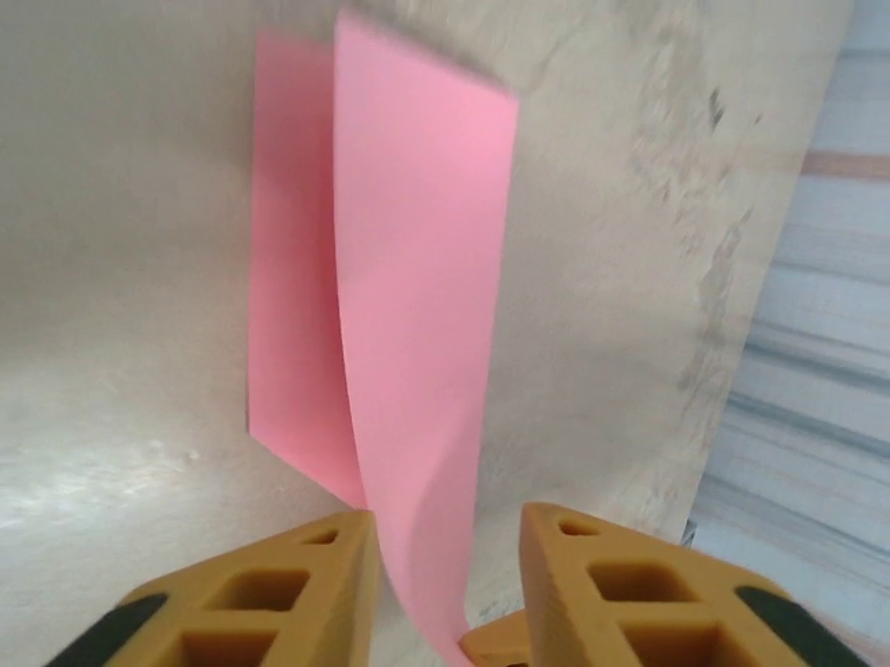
Along the approach direction, how far is the paper at (417, 278) past the fingertips?
98 millimetres

Tell me if the tool tip is pointed at the paper at (417, 278) with no more than 30 millimetres of miss.
yes

